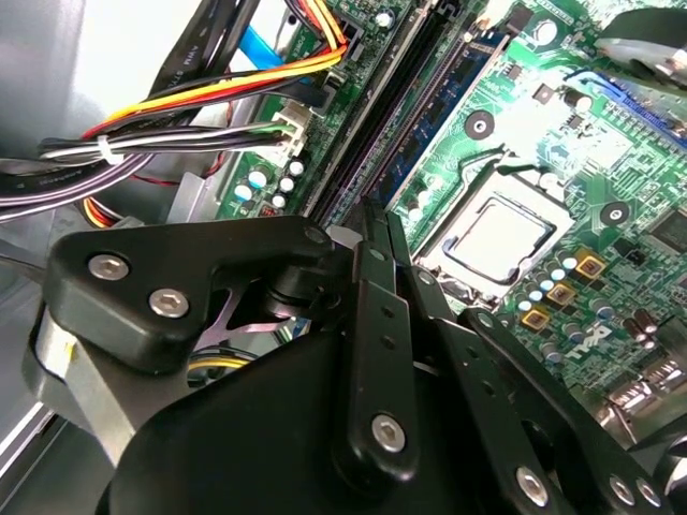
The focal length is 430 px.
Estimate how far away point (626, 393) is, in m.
0.234
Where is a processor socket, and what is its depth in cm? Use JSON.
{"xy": [499, 230], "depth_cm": 19.1}
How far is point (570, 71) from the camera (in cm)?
15.9
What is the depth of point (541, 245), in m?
0.192
